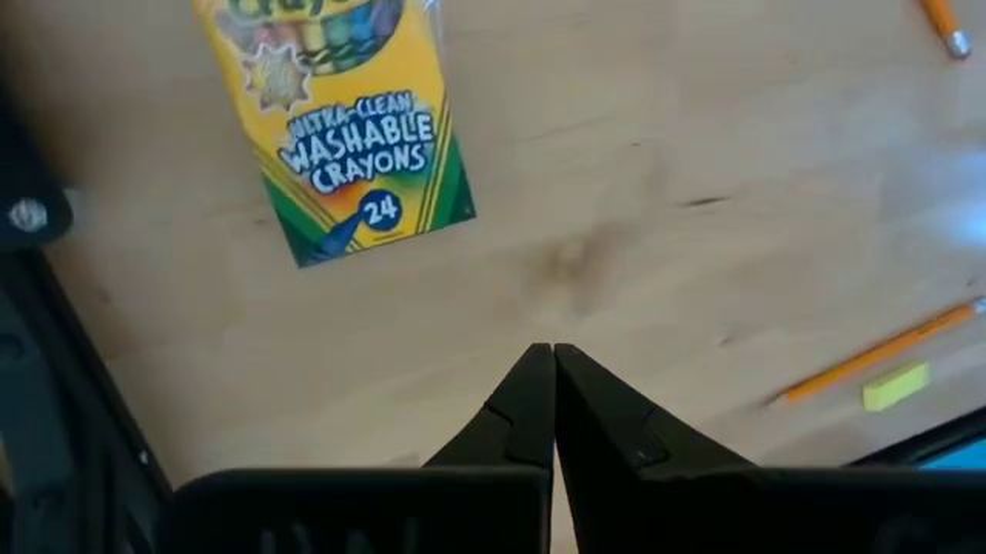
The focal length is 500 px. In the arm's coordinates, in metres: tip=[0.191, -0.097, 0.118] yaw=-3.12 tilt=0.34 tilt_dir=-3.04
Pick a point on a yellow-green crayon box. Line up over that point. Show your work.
Yellow-green crayon box: pixel (330, 60)
Where the gripper would land: (425, 240)
Gap right in the picture ≈ -0.034 m
Gap up in the picture ≈ 0.071 m
Picture right, in the arm's axes = (cos(yaw), sin(yaw)) = (cos(-3.12), sin(-3.12)) = (-1.000, -0.022)
Picture up, in the arm's axes = (-sin(yaw), cos(yaw)) = (0.022, -1.000)
Move = gap right × picture right + gap up × picture up = -0.034 × (-1.000, -0.022) + 0.071 × (0.022, -1.000) = (0.036, -0.070) m
Goal = tip + move = (0.191, -0.097) + (0.036, -0.070) = (0.227, -0.167) m
Length of the move = √(0.036² + (-0.070)²) = 0.079 m
Lined up before moving (within 0.02 m)? 0.079 ≥ 0.02, so no
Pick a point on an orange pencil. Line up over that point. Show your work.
Orange pencil: pixel (960, 314)
Where the gripper would land: (425, 240)
Gap right in the picture ≈ 0.368 m
Gap up in the picture ≈ -0.078 m
Picture right, in the arm's axes = (cos(yaw), sin(yaw)) = (cos(-3.12), sin(-3.12)) = (-1.000, -0.022)
Picture up, in the arm's axes = (-sin(yaw), cos(yaw)) = (0.022, -1.000)
Move = gap right × picture right + gap up × picture up = 0.368 × (-1.000, -0.022) + (-0.078) × (0.022, -1.000) = (-0.370, 0.070) m
Goal = tip + move = (0.191, -0.097) + (-0.370, 0.070) = (-0.179, -0.027) m
Length of the move = √((-0.370)² + 0.070²) = 0.377 m
Lined up before moving (within 0.02 m)? 0.377 ≥ 0.02, so no
